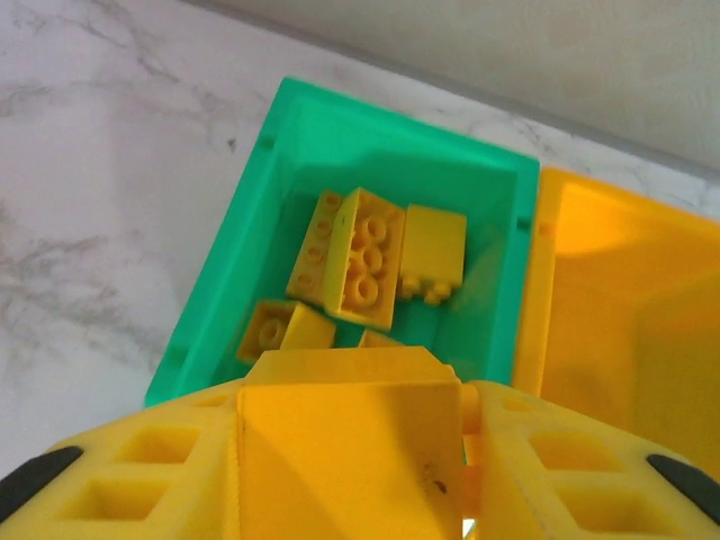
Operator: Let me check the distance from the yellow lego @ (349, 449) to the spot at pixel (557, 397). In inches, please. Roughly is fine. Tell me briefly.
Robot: About 8 in, straight-line.
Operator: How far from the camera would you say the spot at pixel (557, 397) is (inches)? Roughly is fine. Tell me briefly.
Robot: Around 10 in.
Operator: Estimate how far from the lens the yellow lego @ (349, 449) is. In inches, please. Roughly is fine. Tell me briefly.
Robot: Somewhere near 3 in.
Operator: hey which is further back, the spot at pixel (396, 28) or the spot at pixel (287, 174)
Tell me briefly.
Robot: That would be the spot at pixel (396, 28).
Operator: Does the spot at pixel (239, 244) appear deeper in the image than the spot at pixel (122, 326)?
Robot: No
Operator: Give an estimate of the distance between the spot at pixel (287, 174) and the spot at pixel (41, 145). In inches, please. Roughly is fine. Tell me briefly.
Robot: Close to 6 in.
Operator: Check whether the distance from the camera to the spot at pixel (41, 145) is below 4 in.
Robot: No
